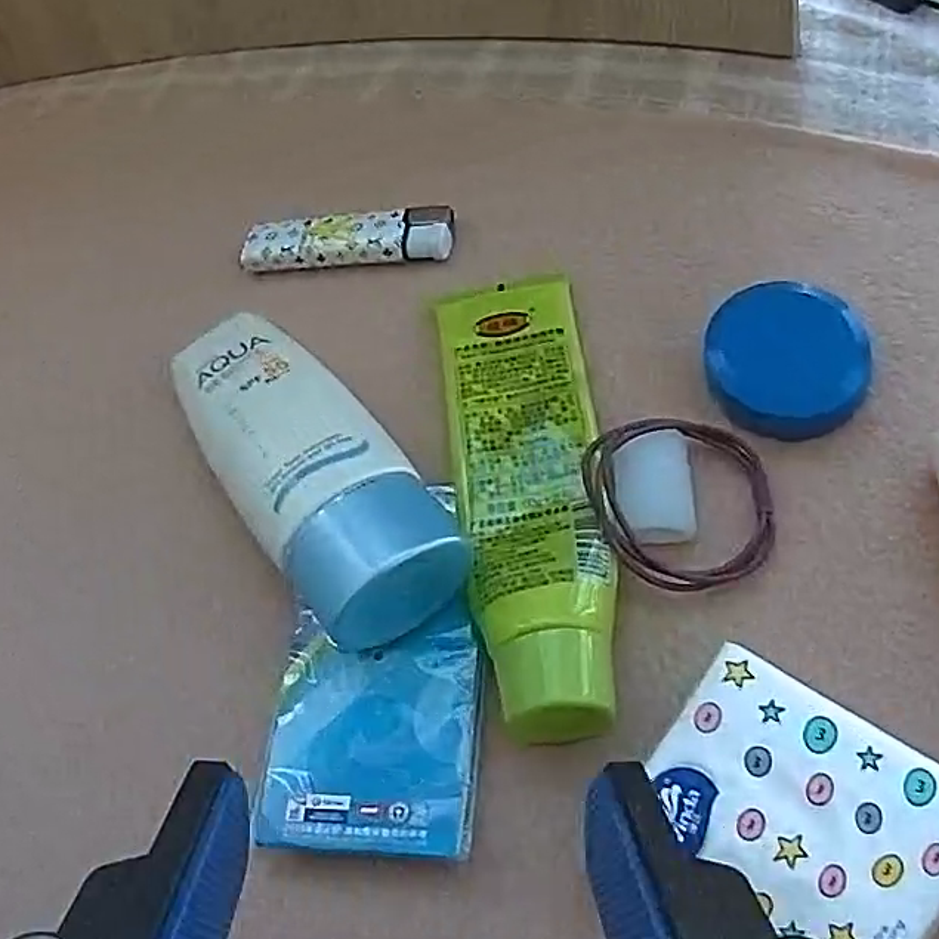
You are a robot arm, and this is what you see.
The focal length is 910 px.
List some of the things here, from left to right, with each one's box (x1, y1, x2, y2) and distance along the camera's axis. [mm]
1. white sunscreen bottle: [172, 313, 472, 651], 239 mm
2. blue plastic packet: [254, 597, 482, 861], 231 mm
3. blue round lid: [282, 472, 472, 652], 222 mm
4. green squeeze tube: [435, 277, 617, 744], 261 mm
5. white plastic cap: [612, 427, 696, 544], 237 mm
6. blue round lid: [704, 281, 872, 441], 237 mm

